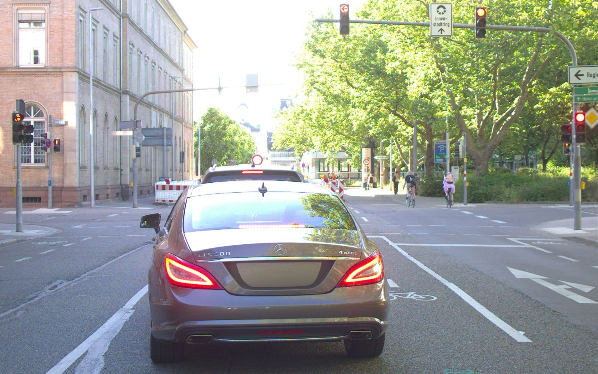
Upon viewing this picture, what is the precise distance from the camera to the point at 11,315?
11838 millimetres

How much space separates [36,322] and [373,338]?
16.4 feet

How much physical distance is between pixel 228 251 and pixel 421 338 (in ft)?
9.82

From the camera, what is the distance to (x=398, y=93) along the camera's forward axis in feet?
223

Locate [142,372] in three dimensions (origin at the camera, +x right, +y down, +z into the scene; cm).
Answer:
(-113, 137, 778)

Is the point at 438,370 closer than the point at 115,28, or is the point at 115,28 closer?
the point at 438,370

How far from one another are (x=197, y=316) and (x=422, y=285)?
24.0 ft

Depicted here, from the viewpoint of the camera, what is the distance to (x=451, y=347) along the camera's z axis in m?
9.28

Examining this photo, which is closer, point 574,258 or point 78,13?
point 574,258

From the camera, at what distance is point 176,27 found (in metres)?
77.6

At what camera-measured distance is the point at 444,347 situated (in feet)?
30.6

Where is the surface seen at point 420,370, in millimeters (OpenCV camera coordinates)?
(957, 1445, 8287)

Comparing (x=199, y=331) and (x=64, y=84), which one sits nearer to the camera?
(x=199, y=331)

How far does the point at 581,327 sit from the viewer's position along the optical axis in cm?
1073

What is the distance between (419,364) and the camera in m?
8.50

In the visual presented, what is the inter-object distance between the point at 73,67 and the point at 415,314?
120 ft

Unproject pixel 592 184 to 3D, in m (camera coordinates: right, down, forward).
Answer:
(13.81, 0.08, 49.84)

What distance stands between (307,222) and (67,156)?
1539 inches

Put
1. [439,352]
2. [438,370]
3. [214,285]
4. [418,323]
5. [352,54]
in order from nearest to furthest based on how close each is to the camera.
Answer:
1. [214,285]
2. [438,370]
3. [439,352]
4. [418,323]
5. [352,54]

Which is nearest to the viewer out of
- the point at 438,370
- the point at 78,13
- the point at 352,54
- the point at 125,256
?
the point at 438,370

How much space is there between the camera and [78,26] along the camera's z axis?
46.1 meters

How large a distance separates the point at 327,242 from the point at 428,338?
2643mm

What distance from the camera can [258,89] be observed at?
4985 cm
